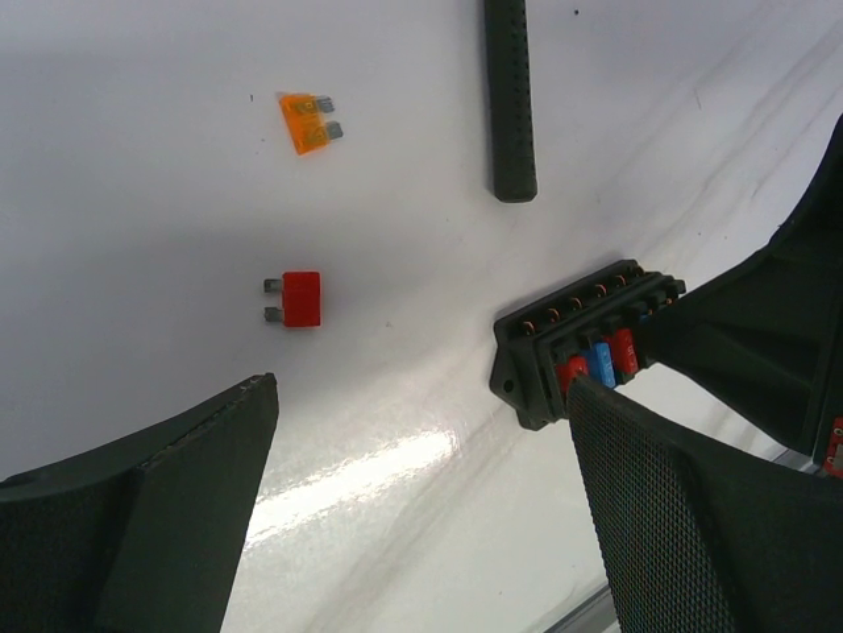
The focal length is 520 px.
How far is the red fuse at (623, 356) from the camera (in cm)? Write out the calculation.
Physical size ≈ 1.9 cm
Opposite edges: (617, 331), (628, 373)
Apparent size = √((628 - 617)² + (373 - 331)²) = 43 px
Depth = focal length · physical size / apparent size = 520 · 1.9 / 43 = 23.0 cm
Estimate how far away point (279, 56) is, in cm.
17.4
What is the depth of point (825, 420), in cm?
14.8
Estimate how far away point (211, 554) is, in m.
0.107
